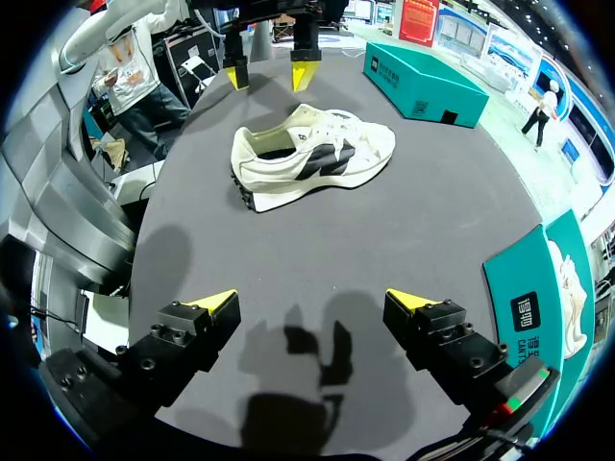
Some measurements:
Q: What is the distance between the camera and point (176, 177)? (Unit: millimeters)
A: approx. 358 millimeters
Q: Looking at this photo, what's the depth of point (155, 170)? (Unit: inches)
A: approx. 27.1 inches
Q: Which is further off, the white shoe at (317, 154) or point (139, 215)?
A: point (139, 215)
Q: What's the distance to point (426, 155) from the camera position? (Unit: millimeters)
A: approx. 378 millimeters
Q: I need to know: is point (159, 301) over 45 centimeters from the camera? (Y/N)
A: N
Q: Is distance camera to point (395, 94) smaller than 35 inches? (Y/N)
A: Y
